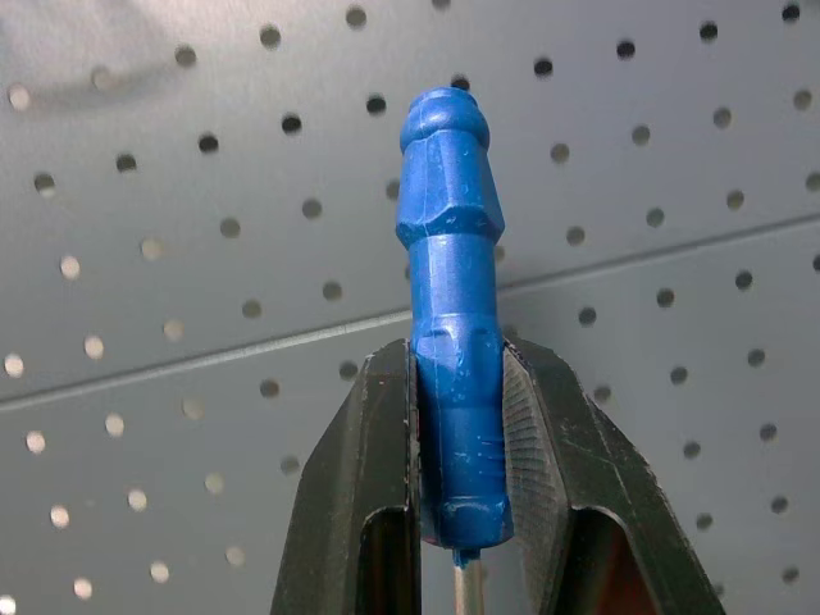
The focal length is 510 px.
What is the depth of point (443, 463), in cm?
8.6
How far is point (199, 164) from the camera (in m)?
0.175
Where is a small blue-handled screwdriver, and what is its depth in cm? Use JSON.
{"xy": [454, 333], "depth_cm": 9.1}
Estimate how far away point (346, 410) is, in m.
0.075
